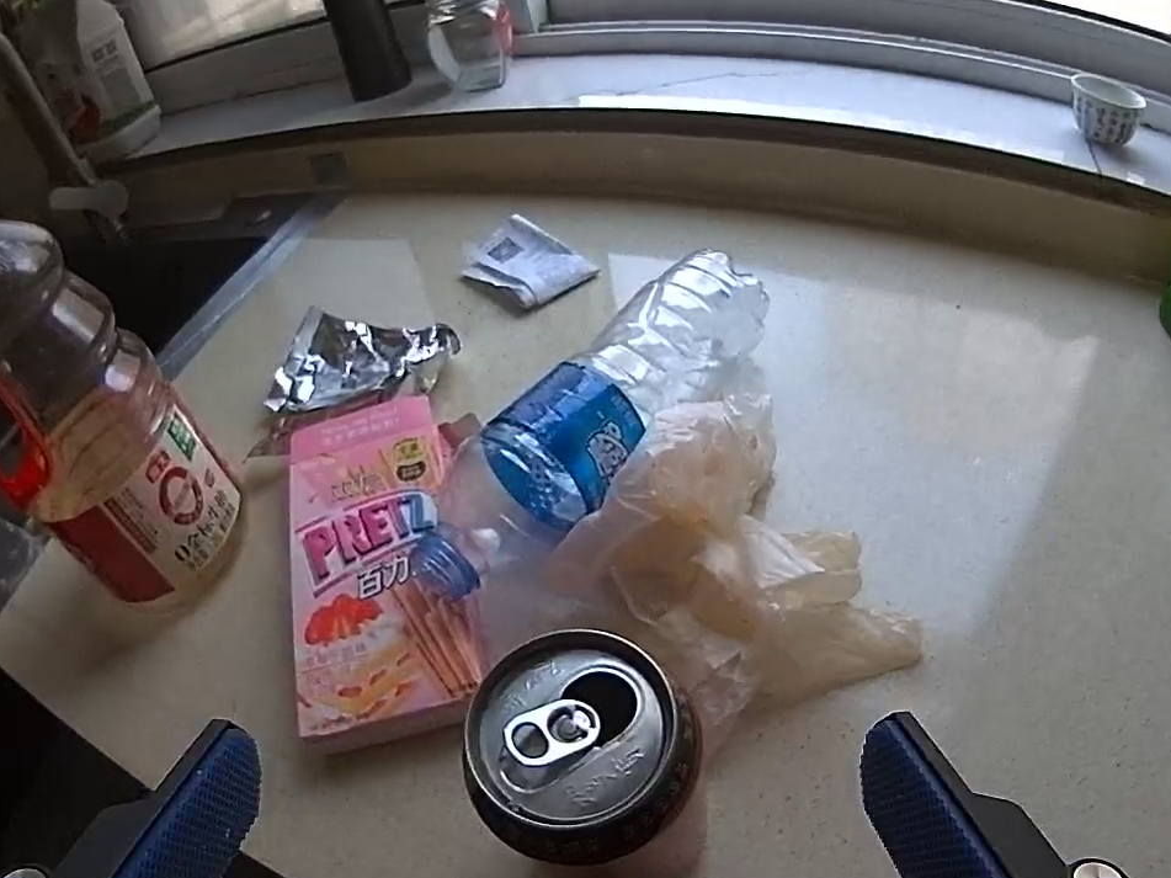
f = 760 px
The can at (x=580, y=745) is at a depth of 17.6 cm.
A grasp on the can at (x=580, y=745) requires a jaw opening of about 6.2 cm.
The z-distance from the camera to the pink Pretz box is 30.3 cm.
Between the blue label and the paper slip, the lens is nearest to the blue label.
